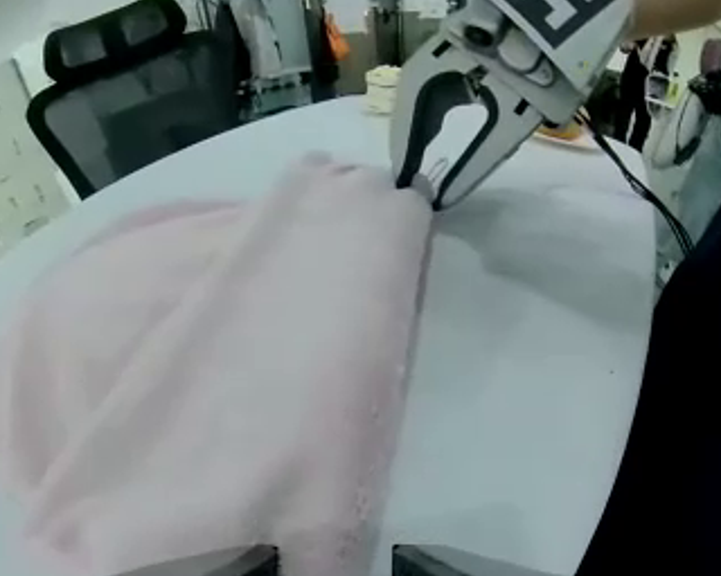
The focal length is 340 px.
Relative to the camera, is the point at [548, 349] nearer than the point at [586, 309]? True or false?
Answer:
True
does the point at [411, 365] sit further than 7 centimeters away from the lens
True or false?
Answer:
True
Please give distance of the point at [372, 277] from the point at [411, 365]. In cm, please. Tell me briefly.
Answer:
Between the point at [372, 277] and the point at [411, 365], the distance is 6.3 centimeters.
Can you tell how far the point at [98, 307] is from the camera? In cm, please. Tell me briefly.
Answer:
From the viewpoint of this photo, the point at [98, 307] is 21.7 centimeters away.
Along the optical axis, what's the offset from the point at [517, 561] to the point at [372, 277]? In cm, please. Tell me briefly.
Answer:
The point at [372, 277] sits deeper in the scene than the point at [517, 561], by 11.4 centimeters.
